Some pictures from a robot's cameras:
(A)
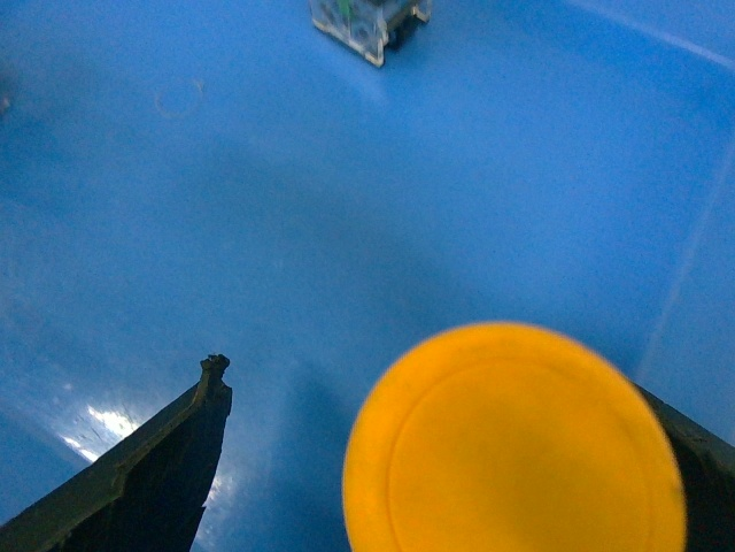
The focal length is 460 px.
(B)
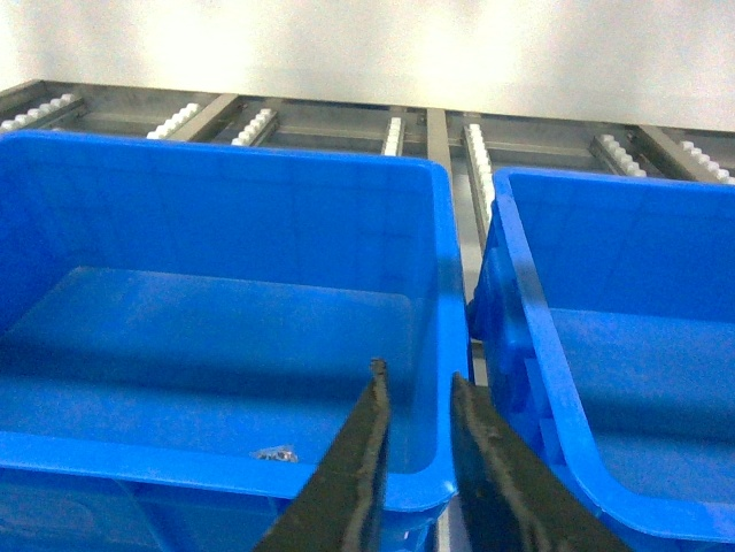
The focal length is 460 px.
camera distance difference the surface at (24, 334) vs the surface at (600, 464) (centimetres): 25.9
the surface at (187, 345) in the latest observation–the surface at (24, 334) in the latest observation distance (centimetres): 16.0
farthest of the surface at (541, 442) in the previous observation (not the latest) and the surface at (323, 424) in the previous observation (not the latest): surface at (323, 424) in the previous observation (not the latest)
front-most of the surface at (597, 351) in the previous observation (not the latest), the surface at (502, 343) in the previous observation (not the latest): surface at (502, 343) in the previous observation (not the latest)
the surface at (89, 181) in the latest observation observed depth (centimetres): 45.6
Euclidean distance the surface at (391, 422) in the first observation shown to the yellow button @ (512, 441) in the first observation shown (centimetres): 1.7
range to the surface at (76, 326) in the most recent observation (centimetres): 46.2
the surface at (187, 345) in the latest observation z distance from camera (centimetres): 45.1
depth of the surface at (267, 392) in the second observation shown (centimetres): 41.4
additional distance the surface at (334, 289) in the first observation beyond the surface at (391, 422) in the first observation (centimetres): 6.8
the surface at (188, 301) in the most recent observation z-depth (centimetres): 49.3
